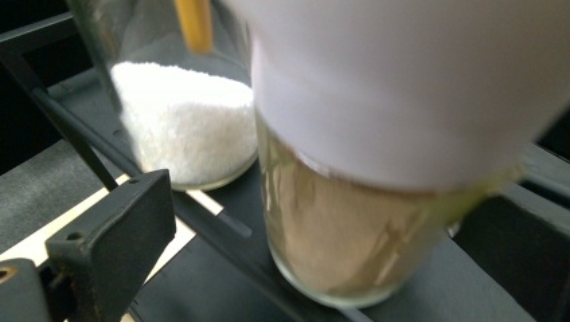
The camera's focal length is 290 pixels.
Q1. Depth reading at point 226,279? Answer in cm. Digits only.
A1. 39.3

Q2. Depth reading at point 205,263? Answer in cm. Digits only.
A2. 40.7

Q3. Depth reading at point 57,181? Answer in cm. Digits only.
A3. 127.4

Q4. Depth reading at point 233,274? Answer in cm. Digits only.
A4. 39.9

